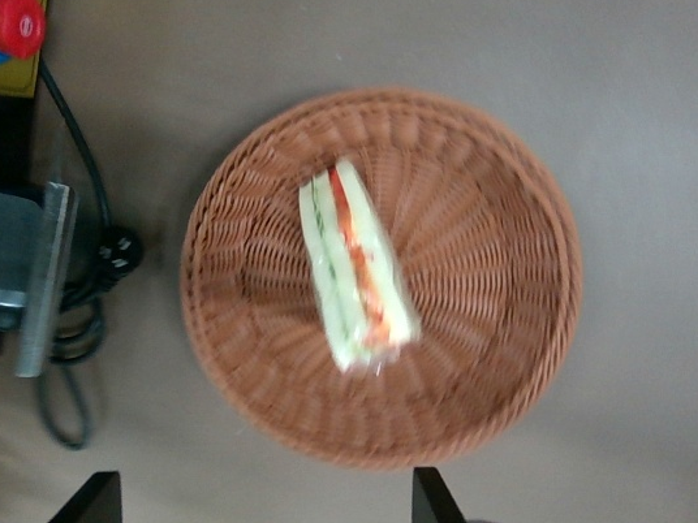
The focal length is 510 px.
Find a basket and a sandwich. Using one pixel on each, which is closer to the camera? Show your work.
Basket: pixel (492, 351), depth: about 41.4 cm
Sandwich: pixel (357, 268), depth: about 32.8 cm
Depths: 32.8 < 41.4
Closer to the camera: sandwich
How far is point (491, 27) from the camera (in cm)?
36.9
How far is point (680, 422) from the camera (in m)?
0.438
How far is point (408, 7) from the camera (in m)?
0.368
